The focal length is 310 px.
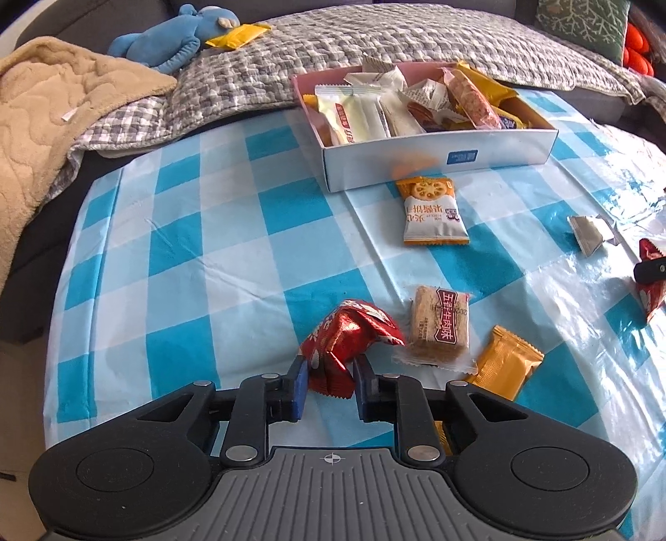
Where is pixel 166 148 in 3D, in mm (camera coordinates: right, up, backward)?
(-222, 185, -339)

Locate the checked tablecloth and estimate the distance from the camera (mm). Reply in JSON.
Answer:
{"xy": [217, 266], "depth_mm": 231}

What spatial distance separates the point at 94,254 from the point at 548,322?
40.9 centimetres

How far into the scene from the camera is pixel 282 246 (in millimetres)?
237

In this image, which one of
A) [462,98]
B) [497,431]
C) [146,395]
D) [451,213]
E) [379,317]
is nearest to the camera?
[497,431]

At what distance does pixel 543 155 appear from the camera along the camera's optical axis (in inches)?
10.08

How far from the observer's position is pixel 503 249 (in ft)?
0.693

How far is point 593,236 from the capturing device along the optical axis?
195 mm

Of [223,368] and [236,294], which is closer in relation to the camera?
[223,368]

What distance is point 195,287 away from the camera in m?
0.222

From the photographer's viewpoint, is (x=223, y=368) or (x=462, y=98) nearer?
(x=223, y=368)

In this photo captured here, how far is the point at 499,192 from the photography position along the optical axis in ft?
0.800

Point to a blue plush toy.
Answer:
(166, 43)

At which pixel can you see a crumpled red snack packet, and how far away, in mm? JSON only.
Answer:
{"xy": [347, 341], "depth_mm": 143}

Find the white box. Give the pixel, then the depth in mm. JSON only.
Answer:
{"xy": [437, 160], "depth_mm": 247}

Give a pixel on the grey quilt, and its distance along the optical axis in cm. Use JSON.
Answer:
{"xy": [374, 45], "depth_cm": 35.4}

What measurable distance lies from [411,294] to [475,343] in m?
0.054

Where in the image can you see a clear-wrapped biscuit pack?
(438,327)

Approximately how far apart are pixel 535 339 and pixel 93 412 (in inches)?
12.68

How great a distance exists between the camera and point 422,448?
6.2 cm

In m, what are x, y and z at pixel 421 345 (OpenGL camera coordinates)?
(0.050, -0.033, -0.172)

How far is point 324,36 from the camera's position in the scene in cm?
36.7

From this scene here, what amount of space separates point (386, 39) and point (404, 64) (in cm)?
8.7
